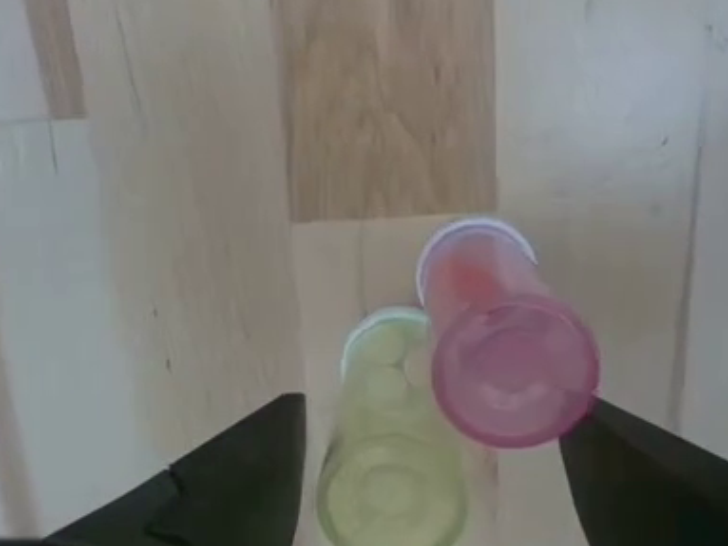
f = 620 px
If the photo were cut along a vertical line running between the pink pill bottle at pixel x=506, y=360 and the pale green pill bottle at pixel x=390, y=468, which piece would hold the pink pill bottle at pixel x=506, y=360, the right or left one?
right
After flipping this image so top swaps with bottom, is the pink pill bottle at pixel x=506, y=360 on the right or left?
right
